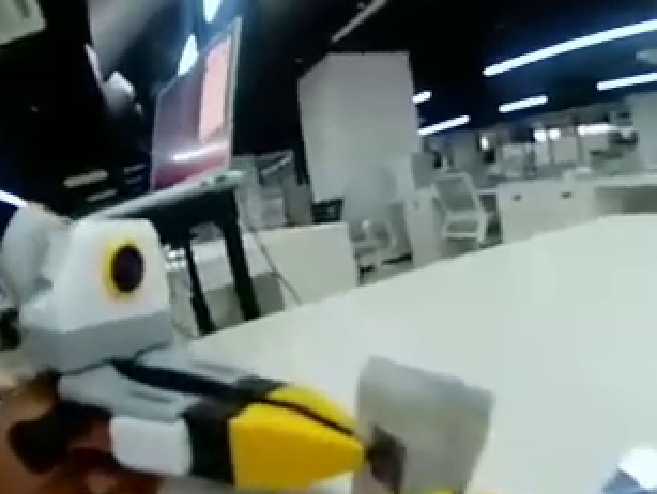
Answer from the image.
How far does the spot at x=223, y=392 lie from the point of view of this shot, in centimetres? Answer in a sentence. From the lens, the spot at x=223, y=392 is about 19.1 cm away.
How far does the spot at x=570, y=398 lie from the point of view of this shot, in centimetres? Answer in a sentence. From the lens, the spot at x=570, y=398 is about 19.5 cm away.
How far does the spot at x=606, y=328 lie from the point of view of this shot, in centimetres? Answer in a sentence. From the lens, the spot at x=606, y=328 is about 26.9 cm away.
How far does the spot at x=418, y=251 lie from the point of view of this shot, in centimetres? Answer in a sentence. From the lens, the spot at x=418, y=251 is about 382.9 cm away.
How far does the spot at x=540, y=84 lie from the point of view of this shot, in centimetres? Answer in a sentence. From the lens, the spot at x=540, y=84 is about 494.2 cm away.
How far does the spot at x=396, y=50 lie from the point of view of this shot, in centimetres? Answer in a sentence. From the lens, the spot at x=396, y=50 is about 496.6 cm away.
